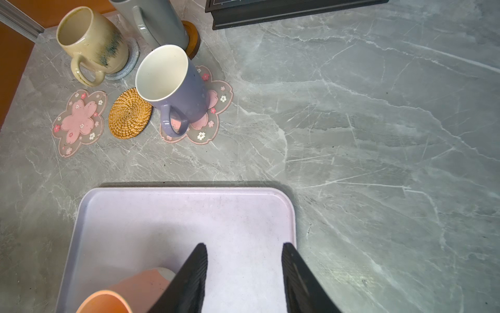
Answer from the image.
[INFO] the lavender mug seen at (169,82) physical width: 3.1 inches
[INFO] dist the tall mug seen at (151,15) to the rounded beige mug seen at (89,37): 5.3 inches
